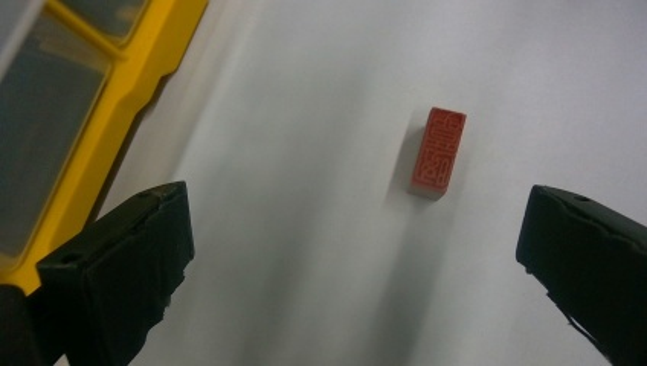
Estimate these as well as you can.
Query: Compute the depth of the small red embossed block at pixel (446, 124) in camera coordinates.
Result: 13.9 cm
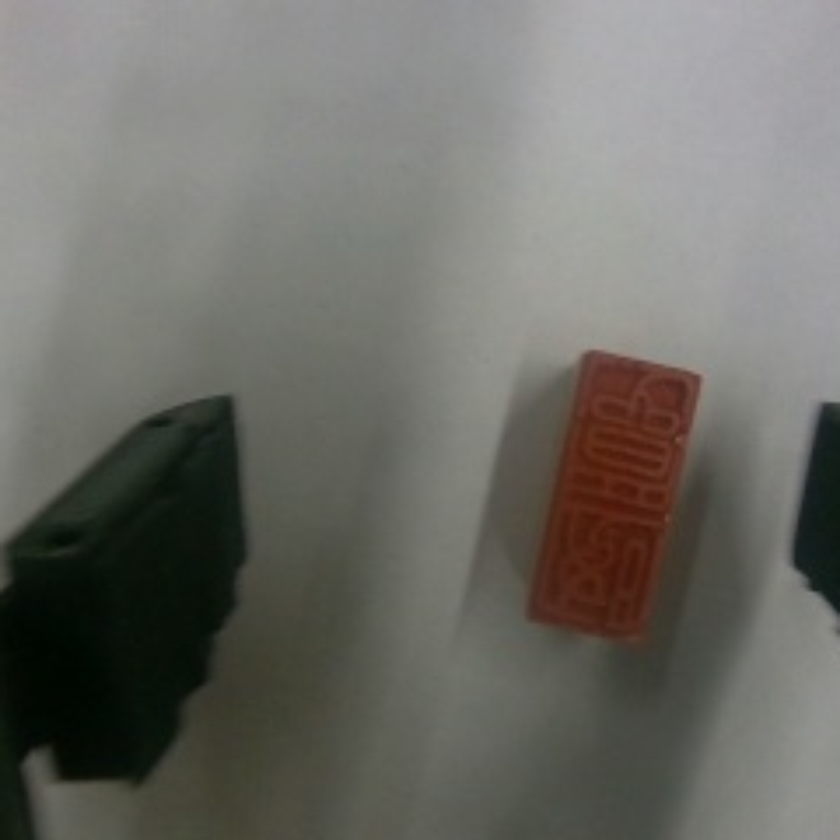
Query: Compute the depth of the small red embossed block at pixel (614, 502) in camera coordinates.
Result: 9.6 cm
